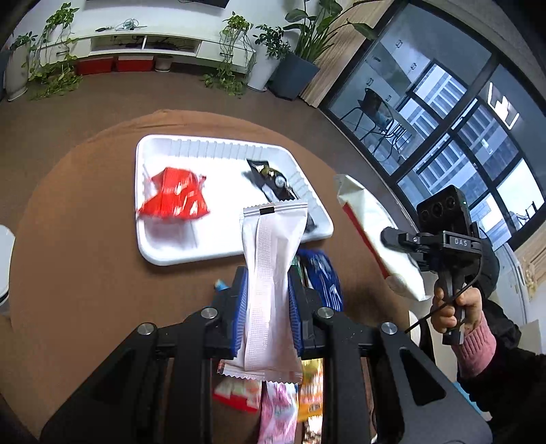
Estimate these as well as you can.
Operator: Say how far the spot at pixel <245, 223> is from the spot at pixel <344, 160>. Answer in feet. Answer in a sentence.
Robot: My estimate is 8.3ft.
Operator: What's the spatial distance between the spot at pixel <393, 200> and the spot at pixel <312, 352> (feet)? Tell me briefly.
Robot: 10.2ft or so.
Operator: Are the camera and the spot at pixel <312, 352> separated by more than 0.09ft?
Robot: Yes.
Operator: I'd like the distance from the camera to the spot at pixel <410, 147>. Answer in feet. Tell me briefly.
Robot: Roughly 8.8ft from the viewpoint.
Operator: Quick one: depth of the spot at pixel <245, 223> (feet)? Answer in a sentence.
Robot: It's 0.4ft away.
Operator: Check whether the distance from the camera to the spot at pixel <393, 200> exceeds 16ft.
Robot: No.
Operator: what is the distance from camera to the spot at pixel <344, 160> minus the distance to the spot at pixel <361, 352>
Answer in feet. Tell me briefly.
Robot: About 7.5ft further away.
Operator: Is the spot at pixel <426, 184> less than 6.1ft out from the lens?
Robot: No.
